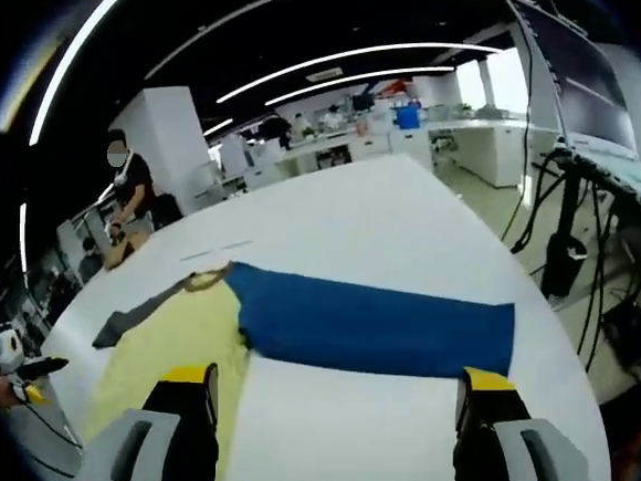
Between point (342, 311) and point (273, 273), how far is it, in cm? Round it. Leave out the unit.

16

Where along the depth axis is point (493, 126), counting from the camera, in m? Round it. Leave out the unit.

1.78

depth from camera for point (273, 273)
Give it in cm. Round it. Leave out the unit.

38

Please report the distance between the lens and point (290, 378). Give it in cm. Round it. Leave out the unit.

20

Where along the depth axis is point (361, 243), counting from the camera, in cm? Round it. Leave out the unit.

39

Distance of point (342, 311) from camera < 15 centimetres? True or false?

False.

